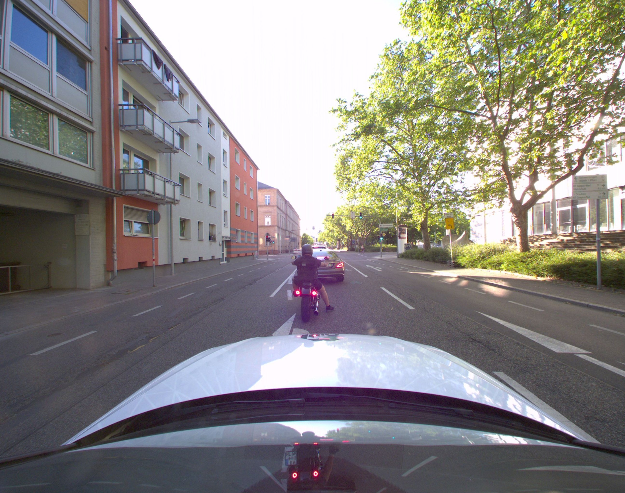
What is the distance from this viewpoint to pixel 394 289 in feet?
26.8

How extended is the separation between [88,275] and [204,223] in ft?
28.6

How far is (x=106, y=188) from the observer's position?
8553mm

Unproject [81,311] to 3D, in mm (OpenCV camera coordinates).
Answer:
(-6373, 1786, 6334)

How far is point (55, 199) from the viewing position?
8.22m

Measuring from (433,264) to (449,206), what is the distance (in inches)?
382

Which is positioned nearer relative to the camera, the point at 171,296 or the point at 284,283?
the point at 171,296

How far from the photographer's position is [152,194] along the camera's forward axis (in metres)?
10.4

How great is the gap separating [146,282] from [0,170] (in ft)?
19.3

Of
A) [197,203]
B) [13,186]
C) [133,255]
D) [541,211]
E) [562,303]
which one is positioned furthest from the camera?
[541,211]

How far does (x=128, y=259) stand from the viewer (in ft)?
34.0

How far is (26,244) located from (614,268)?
67.3 ft

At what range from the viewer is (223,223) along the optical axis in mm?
20703

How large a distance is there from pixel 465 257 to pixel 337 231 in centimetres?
5941

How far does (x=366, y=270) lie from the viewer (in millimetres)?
14512

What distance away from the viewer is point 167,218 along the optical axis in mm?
13090

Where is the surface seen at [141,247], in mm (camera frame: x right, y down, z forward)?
(-8377, 131, 11175)

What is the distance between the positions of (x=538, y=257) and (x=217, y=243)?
65.7 feet

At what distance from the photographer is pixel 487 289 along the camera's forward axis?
8.11 metres

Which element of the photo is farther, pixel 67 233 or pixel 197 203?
pixel 197 203

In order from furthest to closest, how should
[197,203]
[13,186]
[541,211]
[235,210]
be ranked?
[541,211] > [235,210] > [197,203] > [13,186]

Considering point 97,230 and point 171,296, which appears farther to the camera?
point 97,230

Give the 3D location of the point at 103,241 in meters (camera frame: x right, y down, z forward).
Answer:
(-8.55, -0.14, 9.37)
